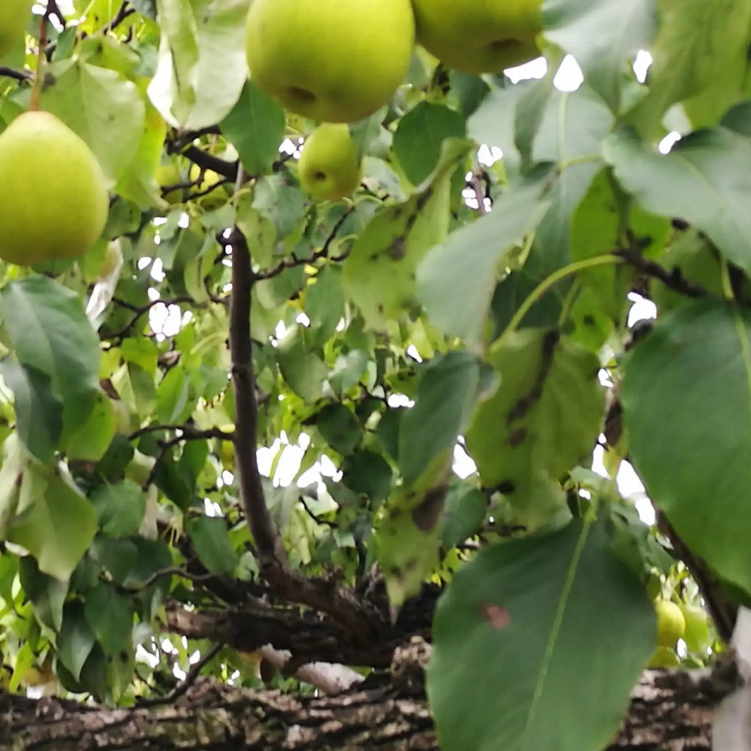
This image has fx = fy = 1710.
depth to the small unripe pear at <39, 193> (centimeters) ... 79
